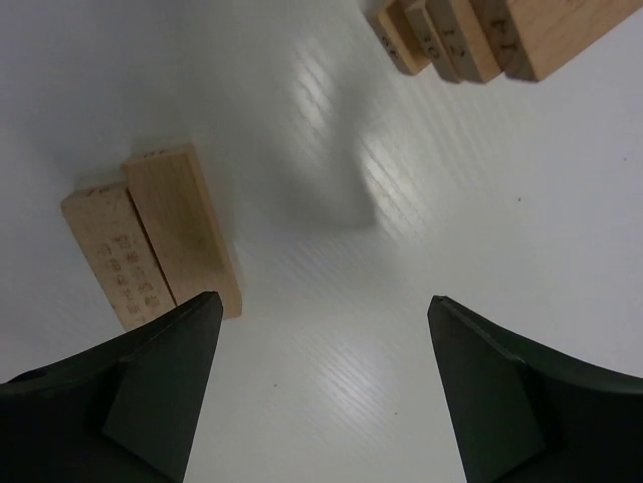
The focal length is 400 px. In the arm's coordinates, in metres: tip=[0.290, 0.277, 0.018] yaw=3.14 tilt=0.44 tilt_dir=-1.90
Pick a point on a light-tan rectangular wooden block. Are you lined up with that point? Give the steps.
Light-tan rectangular wooden block: at (418, 17)
Going straight down, the gripper lands at: (310, 259)
Error right in the picture ≈ 0.028 m
Error up in the picture ≈ 0.094 m
Picture right, in the arm's axes = (cos(yaw), sin(yaw)) = (cos(3.14), sin(3.14)) = (-1.000, 0.002)
Picture up, in the arm's axes = (-sin(yaw), cos(yaw)) = (-0.002, -1.000)
Move = error right × picture right + error up × picture up = 0.028 × (-1.000, 0.002) + 0.094 × (-0.002, -1.000) = (-0.028, -0.094) m
Goal = tip + move = (0.290, 0.277) + (-0.028, -0.094) = (0.262, 0.183) m
Length of the move = √((-0.028)² + (-0.094)²) = 0.098 m
Lined up (within 0.02 m)? 0.098 ≥ 0.02, so no
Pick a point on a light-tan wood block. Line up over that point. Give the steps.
Light-tan wood block: at (454, 17)
Going straight down, the gripper lands at: (310, 259)
Error right in the picture ≈ 0.031 m
Error up in the picture ≈ 0.092 m
Picture right, in the arm's axes = (cos(yaw), sin(yaw)) = (cos(3.14), sin(3.14)) = (-1.000, 0.002)
Picture up, in the arm's axes = (-sin(yaw), cos(yaw)) = (-0.002, -1.000)
Move = error right × picture right + error up × picture up = 0.031 × (-1.000, 0.002) + 0.092 × (-0.002, -1.000) = (-0.031, -0.092) m
Goal = tip + move = (0.290, 0.277) + (-0.031, -0.092) = (0.259, 0.185) m
Length of the move = √((-0.031)² + (-0.092)²) = 0.097 m
Lined up before moving (within 0.02 m)? 0.097 ≥ 0.02, so no
